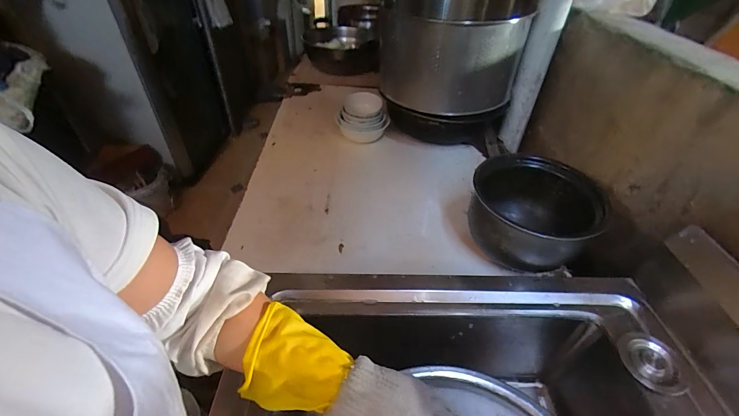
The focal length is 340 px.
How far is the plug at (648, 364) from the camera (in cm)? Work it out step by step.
Edge pixels: (621, 336), (686, 392)
Real size ~ 12.1 cm
Size in the image = sqrt((686 - 621)**2 + (392 - 336)**2) = 86 px
Distance from the camera = focal length * real size / size in the image = 340 * 12.1 / 86 = 47.8 cm
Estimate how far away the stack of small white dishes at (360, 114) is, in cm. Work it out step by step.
Edge pixels: (336, 119), (390, 119)
Real size ~ 15.5 cm
Size in the image = 390 - 336 = 54 px
Distance from the camera = focal length * real size / size in the image = 340 * 15.5 / 54 = 97.6 cm
